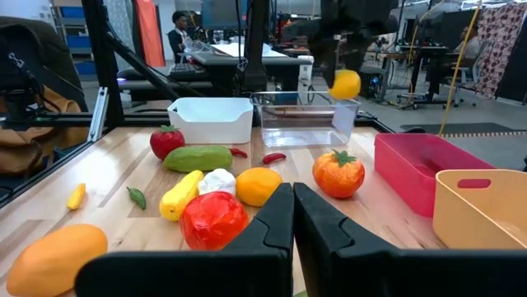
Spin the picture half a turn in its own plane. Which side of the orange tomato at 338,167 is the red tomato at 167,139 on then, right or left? right
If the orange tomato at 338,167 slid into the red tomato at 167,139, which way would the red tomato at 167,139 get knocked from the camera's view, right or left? left
